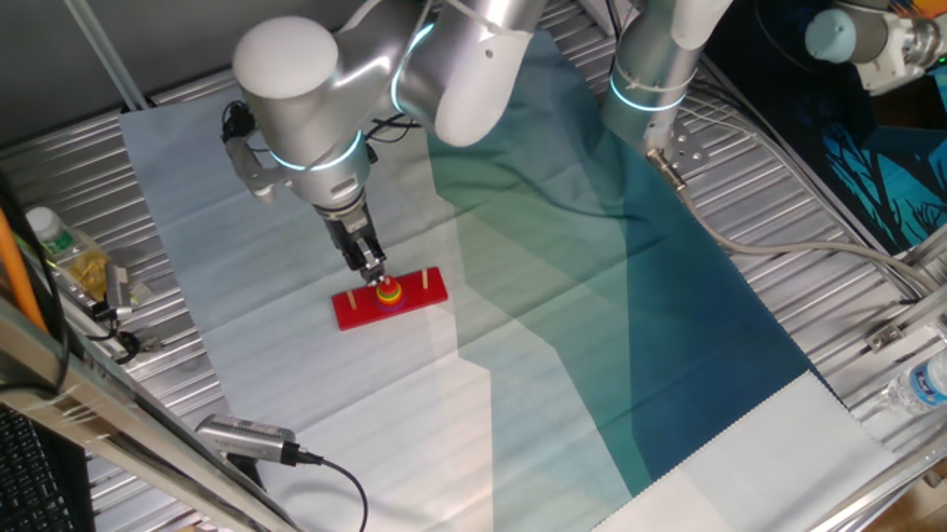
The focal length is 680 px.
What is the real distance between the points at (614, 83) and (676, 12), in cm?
20.0
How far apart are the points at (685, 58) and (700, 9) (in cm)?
10.5
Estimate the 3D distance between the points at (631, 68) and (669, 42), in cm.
8.5
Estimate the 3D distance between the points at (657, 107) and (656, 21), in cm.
16.4
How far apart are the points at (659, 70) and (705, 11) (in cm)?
11.9
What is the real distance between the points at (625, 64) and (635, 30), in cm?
5.9
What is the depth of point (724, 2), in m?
0.927
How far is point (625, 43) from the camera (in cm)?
103.0
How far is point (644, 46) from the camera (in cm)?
99.4
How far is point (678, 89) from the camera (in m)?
1.061
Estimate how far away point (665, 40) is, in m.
0.965
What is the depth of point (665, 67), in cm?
100.7
